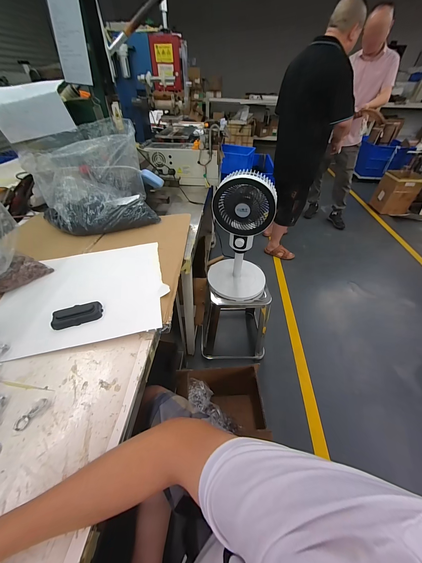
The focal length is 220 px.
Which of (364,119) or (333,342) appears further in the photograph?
(364,119)

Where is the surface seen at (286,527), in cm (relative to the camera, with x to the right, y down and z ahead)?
(5.4, 17.6, 15.4)

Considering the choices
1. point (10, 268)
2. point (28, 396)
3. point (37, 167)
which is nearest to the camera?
point (28, 396)

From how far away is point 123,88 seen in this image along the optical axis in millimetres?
1369

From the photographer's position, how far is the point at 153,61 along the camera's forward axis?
1.31m

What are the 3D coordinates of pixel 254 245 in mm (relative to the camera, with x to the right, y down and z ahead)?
(424, -349, 2085)

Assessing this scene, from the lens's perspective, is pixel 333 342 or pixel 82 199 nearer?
pixel 82 199

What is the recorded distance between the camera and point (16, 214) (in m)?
0.94

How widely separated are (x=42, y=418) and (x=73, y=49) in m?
1.07

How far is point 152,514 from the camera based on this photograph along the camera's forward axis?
0.56 meters

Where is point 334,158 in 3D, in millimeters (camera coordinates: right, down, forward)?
(1254, -1251, 2195)

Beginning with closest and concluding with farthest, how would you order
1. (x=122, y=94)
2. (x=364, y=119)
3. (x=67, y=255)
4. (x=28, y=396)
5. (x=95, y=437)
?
(x=95, y=437), (x=28, y=396), (x=67, y=255), (x=122, y=94), (x=364, y=119)

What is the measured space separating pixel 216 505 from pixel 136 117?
1916mm

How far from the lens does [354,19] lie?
1.15 m

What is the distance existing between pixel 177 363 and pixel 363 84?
2.64 meters

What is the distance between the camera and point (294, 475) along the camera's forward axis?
0.19 meters

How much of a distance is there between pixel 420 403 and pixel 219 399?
41.38 inches

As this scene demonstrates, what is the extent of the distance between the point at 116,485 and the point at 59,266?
597 mm

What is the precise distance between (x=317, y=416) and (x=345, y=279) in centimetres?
137.1

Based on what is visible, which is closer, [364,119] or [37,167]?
[37,167]

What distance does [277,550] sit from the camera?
0.491 ft

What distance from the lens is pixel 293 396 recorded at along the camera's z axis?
3.661 feet

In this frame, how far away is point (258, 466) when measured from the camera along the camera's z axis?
217 mm
